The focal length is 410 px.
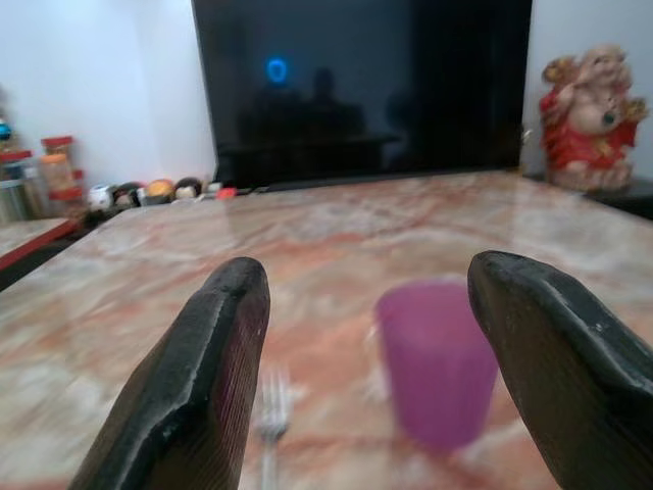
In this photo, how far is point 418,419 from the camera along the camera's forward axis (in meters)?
0.24

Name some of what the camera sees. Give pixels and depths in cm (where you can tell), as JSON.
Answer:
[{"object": "red figurine", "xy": [589, 117]}, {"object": "purple cup", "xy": [437, 357], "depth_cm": 20.9}, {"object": "big black screen", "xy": [357, 86]}]

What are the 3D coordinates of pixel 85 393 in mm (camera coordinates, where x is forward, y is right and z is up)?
(331, -192, -120)

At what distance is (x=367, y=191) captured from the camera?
2.931 ft

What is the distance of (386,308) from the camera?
0.24 m

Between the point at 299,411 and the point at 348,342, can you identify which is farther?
the point at 348,342

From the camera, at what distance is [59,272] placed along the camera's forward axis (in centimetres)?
60.6

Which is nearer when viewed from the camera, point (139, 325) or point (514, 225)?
point (139, 325)

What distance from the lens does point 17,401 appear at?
0.33 metres

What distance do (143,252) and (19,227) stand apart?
18.01 inches

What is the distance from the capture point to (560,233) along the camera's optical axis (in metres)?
0.56

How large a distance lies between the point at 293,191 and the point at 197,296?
88.9 centimetres

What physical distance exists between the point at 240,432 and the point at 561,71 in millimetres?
1638

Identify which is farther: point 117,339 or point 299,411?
point 117,339

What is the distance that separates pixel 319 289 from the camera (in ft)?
1.53

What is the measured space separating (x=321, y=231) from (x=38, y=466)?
45.9 centimetres

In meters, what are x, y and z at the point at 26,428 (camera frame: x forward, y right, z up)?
(0.300, -0.217, -0.133)

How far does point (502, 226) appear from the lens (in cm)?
60.7
